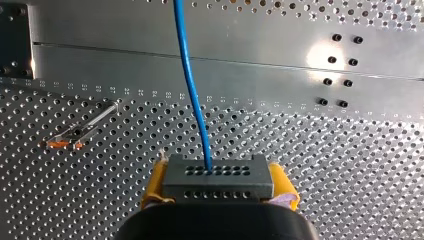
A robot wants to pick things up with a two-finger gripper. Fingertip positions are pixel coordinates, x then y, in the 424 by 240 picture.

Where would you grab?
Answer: [[74, 154], [75, 115]]

